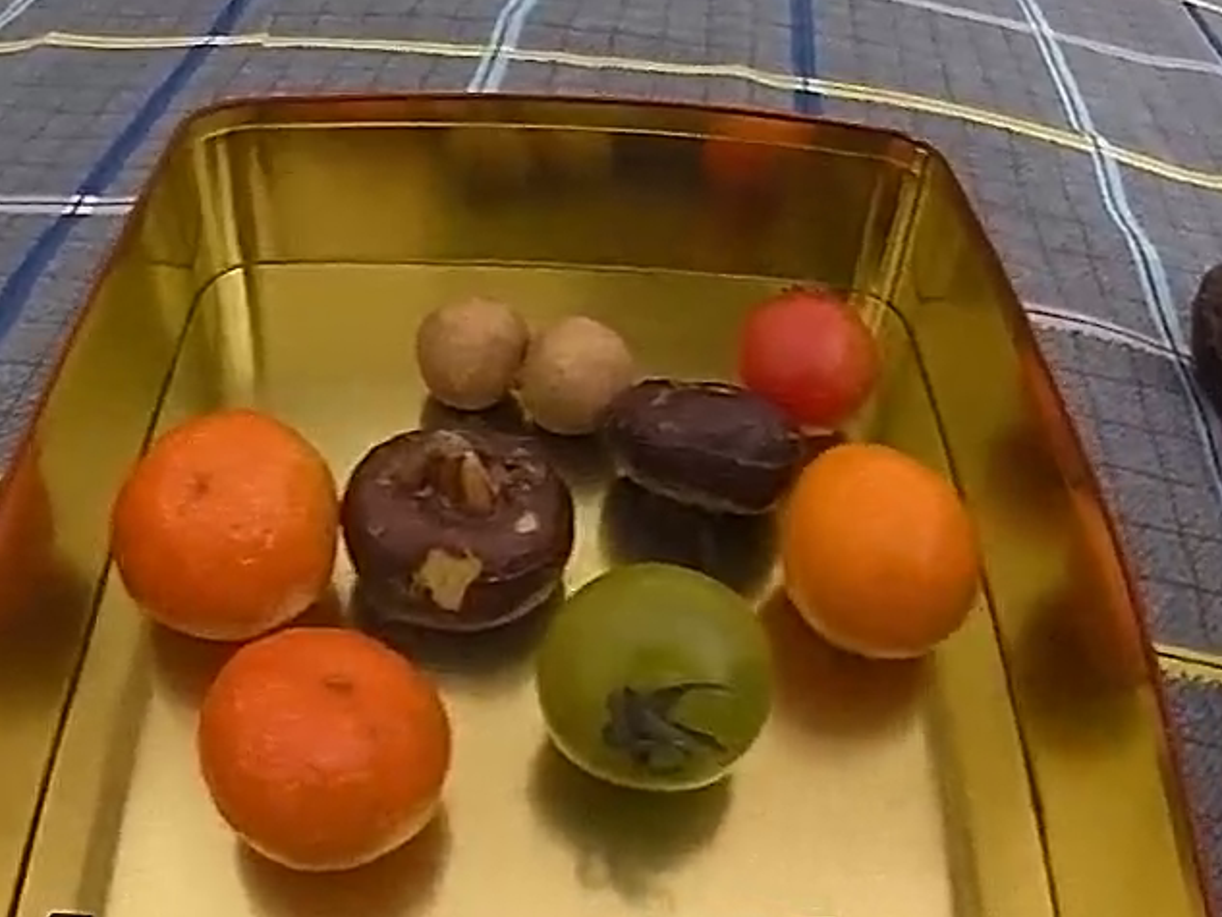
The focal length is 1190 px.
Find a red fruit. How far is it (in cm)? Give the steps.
Pixel: (813, 360)
Edges: (753, 310), (866, 398)
Span in pixels = √((866 − 753)² + (398 − 310)²) = 143 px
Actual span ≈ 3.0 cm
Depth = focal length × actual span / span in pixels = 1190 × 3.0 / 143 = 25.0 cm
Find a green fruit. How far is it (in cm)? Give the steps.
Pixel: (651, 655)
Edges: (537, 675), (771, 675)
Span in pixels = 771 − 537 = 234 px
Actual span ≈ 3.6 cm
Depth = focal length × actual span / span in pixels = 1190 × 3.6 / 234 = 18.3 cm
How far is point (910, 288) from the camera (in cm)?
25.7
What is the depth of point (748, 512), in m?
0.218
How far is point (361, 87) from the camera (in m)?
0.350
